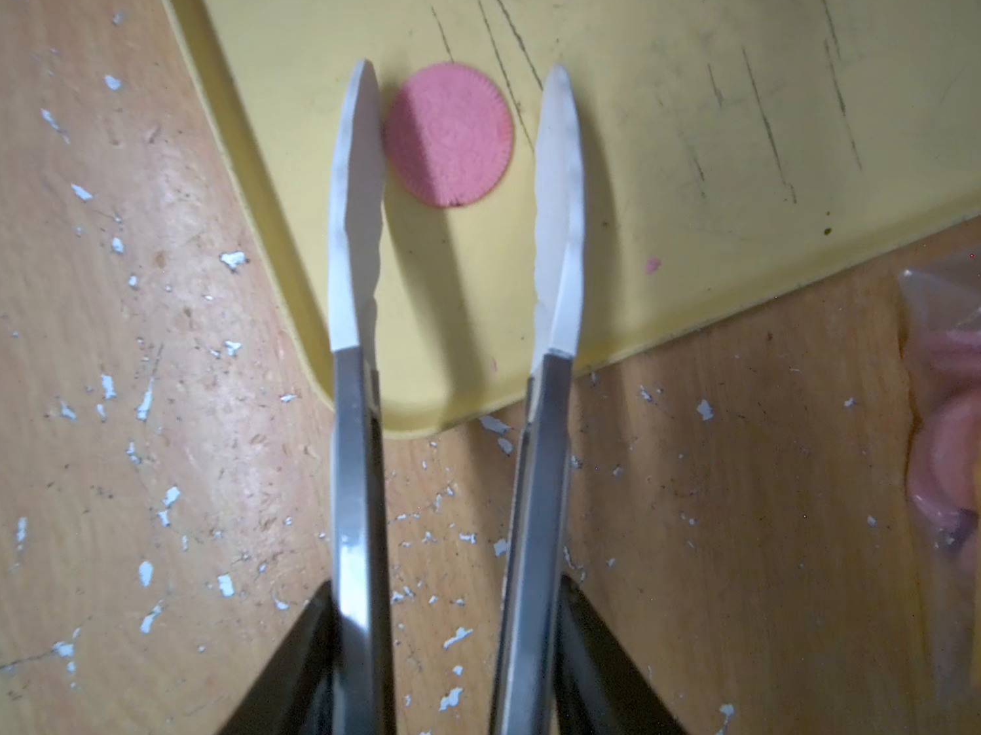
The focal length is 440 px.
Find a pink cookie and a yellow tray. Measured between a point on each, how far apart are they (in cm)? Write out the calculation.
Pink cookie: pixel (446, 126), depth ≈ 14.8 cm
Yellow tray: pixel (813, 110), depth ≈ 15.6 cm
Difference across the image ≈ 13.1 cm
Depth difference = 15.6 - 14.8 = 0.8 cm
Straight-line distance = sqrt(difference across the image^2 + depth difference^2) = sqrt(13.1^2 + 0.8^2) = 13.1 cm
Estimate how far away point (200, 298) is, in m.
0.15
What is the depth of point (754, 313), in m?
0.16
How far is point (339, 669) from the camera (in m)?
0.07
